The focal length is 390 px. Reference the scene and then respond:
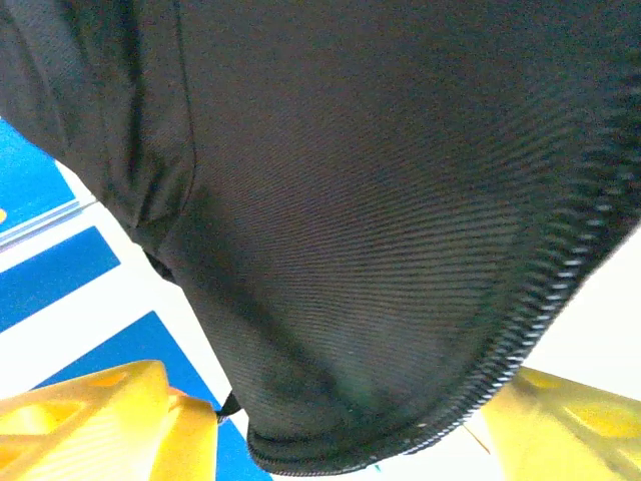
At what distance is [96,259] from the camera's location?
74.1 cm

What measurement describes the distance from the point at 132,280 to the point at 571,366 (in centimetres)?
72.8

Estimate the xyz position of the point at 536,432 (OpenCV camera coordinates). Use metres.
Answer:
(0.039, 0.035, 0.070)

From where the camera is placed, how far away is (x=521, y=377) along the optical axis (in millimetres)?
81

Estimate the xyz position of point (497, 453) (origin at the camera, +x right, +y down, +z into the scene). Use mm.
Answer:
(39, 47, 85)

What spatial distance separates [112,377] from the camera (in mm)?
82

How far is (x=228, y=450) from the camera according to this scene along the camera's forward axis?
678mm

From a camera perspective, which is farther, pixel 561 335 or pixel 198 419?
pixel 561 335

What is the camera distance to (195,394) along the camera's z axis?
0.698 m

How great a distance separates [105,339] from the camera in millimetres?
694

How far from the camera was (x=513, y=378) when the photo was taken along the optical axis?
3.12 inches

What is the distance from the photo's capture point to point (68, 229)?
739 mm

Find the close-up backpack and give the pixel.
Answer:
(381, 200)

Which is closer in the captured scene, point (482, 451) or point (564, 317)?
point (564, 317)

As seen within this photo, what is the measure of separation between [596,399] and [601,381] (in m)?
0.148

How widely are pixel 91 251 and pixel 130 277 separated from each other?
0.296 feet

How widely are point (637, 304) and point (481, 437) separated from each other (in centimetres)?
19.7

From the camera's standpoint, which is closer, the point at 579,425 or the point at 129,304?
the point at 579,425
